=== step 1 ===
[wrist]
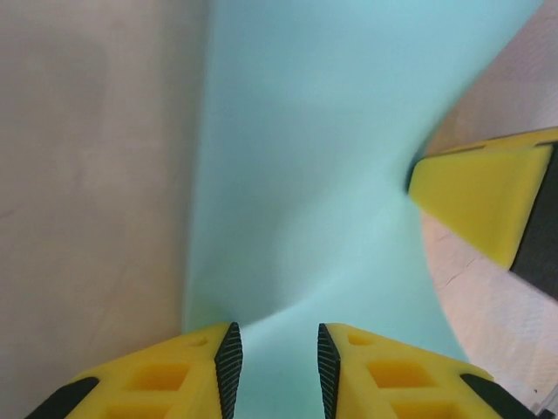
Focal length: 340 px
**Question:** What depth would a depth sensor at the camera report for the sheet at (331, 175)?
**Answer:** Approximately 9.9 centimetres.

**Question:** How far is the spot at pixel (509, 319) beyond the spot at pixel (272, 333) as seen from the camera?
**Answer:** Approximately 12.9 centimetres.

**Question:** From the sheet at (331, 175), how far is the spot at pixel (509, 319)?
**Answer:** Approximately 21.3 centimetres.

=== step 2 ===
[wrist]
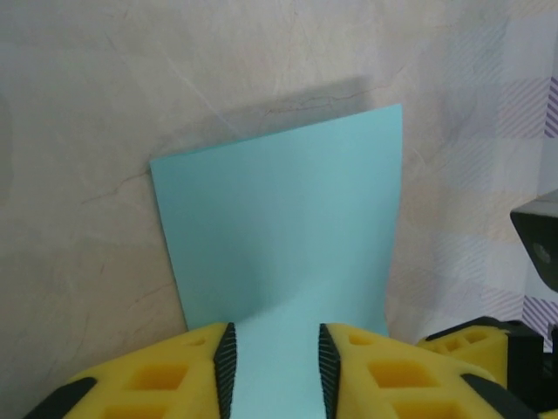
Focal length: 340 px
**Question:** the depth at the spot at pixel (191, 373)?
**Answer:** Approximately 6.4 centimetres.

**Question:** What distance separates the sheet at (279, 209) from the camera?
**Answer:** Approximately 10.6 centimetres.

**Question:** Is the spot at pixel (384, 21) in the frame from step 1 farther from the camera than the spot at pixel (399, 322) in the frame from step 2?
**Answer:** Nope.

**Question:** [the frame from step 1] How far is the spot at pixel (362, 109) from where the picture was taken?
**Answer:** Approximately 9.9 centimetres.

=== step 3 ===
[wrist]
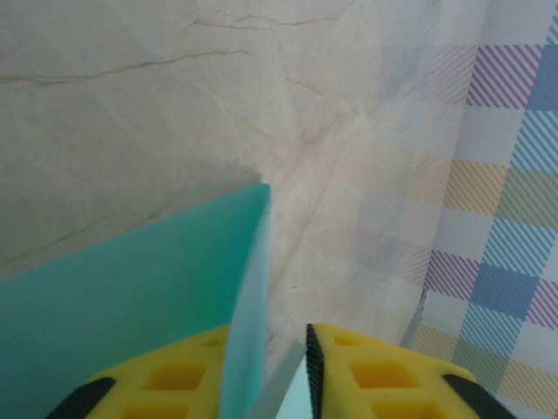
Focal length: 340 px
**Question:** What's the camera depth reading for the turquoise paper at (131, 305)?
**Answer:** Approximately 7.7 centimetres.

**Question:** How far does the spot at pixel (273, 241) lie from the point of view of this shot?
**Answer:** Approximately 12.6 centimetres.

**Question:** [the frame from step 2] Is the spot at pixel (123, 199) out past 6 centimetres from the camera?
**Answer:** Yep.

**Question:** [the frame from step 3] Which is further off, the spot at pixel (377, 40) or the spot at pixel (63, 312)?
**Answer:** The spot at pixel (377, 40).

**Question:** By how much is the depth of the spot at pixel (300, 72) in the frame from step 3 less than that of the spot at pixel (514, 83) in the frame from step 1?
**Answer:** 3.5 centimetres.

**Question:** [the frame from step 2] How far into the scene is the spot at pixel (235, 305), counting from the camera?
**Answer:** Approximately 9.8 centimetres.

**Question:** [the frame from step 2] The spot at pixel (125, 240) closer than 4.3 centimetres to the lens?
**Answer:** Nope.

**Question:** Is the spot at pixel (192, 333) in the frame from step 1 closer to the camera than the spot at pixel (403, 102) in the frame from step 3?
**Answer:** Yep.

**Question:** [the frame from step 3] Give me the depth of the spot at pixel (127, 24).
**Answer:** Approximately 6.2 centimetres.

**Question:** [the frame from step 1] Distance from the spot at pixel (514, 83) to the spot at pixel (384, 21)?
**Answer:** Approximately 9.2 centimetres.

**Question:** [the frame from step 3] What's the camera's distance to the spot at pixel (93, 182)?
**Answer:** Approximately 6.4 centimetres.

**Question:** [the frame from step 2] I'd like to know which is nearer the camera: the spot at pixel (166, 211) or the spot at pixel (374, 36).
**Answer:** The spot at pixel (166, 211).

